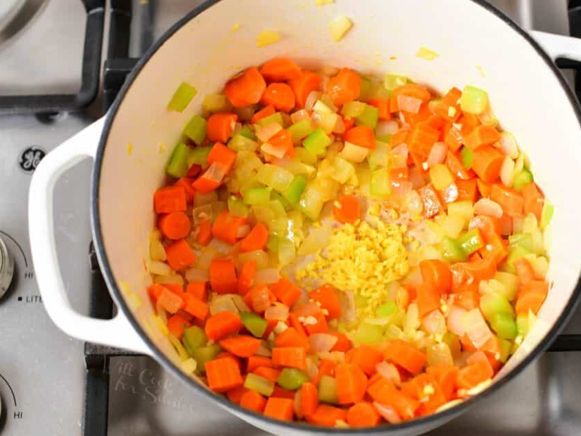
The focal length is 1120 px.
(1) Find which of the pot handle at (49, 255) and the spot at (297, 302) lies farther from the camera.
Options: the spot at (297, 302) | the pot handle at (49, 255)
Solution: the spot at (297, 302)
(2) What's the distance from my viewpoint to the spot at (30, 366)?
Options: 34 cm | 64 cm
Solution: 64 cm
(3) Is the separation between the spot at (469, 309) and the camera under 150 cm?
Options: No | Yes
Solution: Yes
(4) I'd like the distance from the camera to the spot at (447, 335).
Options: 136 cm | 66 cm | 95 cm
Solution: 66 cm
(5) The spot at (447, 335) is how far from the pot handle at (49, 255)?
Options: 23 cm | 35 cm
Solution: 23 cm
